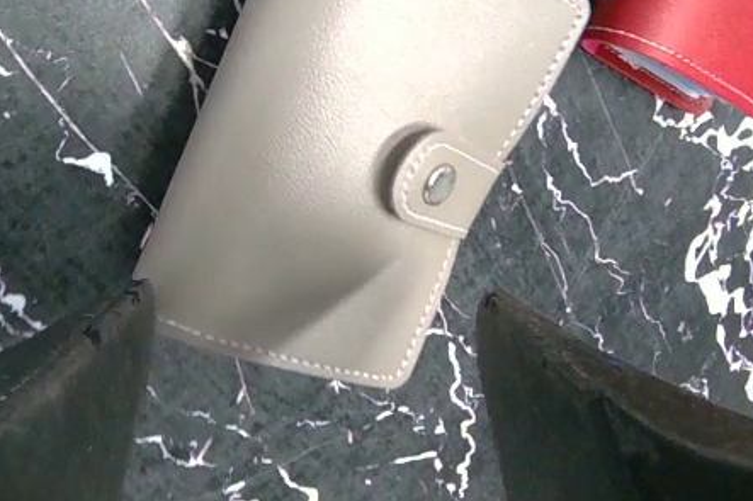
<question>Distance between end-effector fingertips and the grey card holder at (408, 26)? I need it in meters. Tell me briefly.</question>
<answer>Right now, the grey card holder at (408, 26) is 0.059 m from the gripper tips.</answer>
